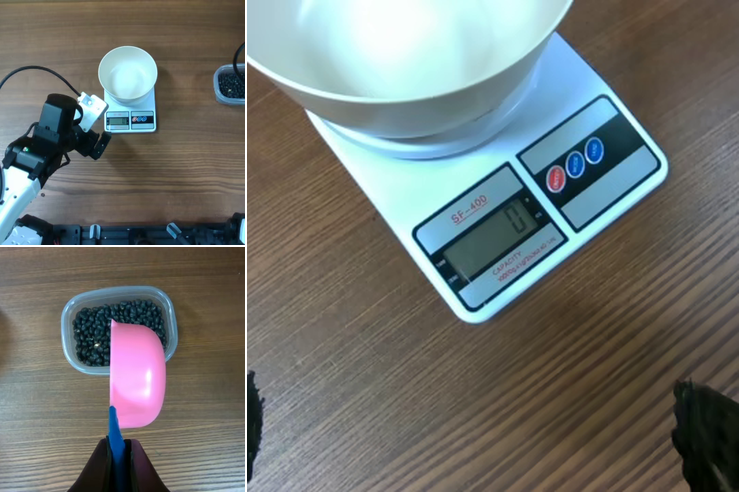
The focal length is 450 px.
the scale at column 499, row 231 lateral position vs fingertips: Right 12 millimeters
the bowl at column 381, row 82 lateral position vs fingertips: Left 52 millimeters
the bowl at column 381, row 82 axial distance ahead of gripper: 187 millimeters
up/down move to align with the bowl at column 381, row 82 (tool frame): Up 47 millimeters
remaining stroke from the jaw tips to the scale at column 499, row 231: 152 millimeters
